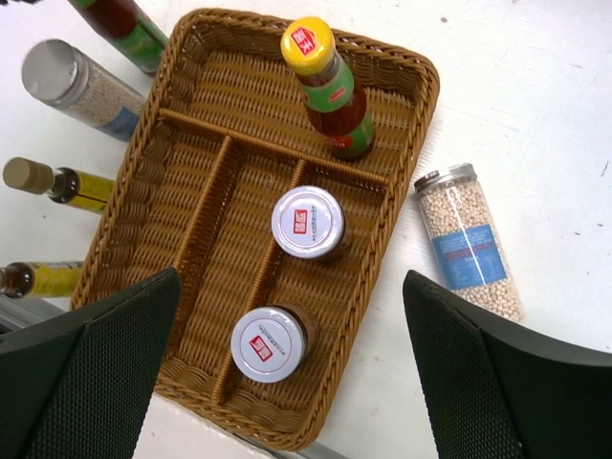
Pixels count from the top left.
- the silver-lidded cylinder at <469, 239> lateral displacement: Right by 14.9 cm
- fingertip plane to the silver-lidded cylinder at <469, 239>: 12.5 cm
